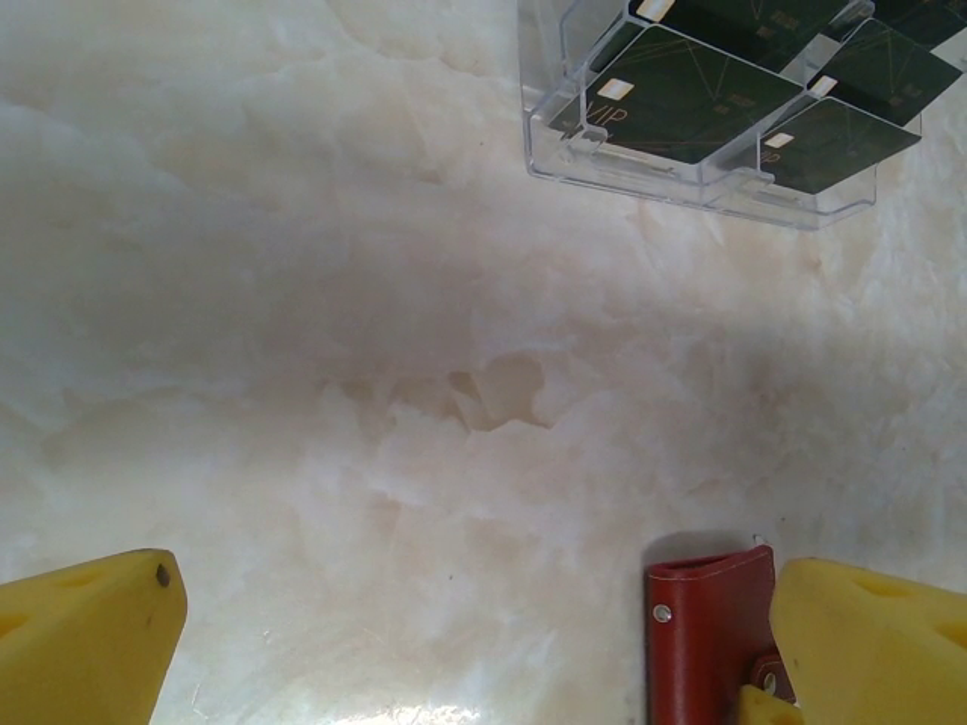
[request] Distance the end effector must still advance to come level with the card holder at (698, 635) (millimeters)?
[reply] 87 mm
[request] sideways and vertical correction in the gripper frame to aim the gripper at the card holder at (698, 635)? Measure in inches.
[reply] 3.3 in to the right, then 4.6 in down
